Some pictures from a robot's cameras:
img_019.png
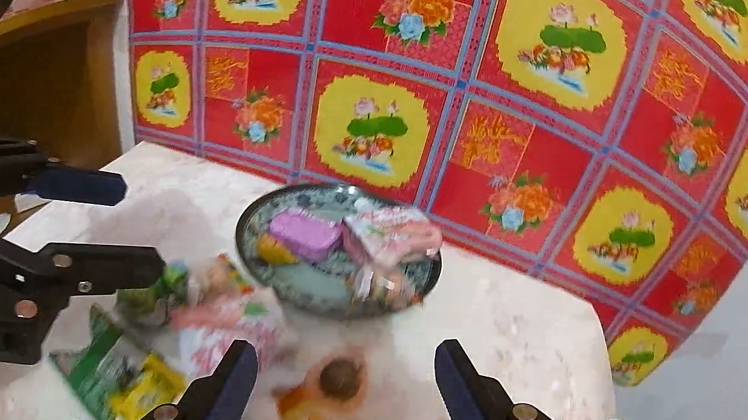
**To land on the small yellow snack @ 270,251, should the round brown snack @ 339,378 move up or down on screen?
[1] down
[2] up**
2

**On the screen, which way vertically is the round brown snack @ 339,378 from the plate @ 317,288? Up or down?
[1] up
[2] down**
2

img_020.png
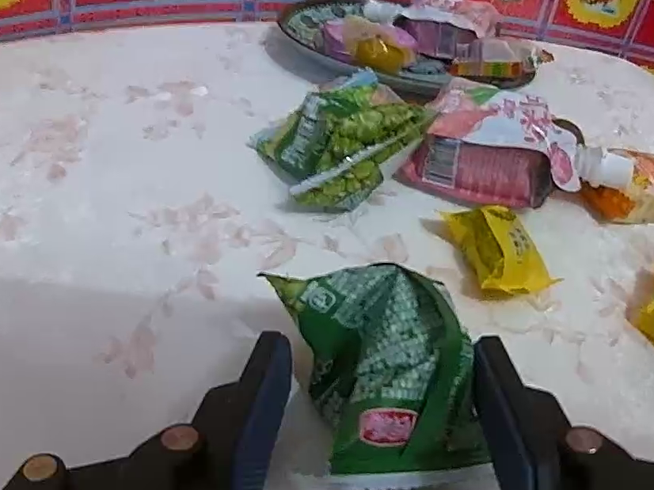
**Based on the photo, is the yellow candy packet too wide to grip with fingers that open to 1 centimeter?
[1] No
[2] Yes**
2

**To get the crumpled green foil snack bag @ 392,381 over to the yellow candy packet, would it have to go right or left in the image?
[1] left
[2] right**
2

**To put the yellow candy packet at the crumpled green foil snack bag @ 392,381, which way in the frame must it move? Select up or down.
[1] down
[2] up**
1

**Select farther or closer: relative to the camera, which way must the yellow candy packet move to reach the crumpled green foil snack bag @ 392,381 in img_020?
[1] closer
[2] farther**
1

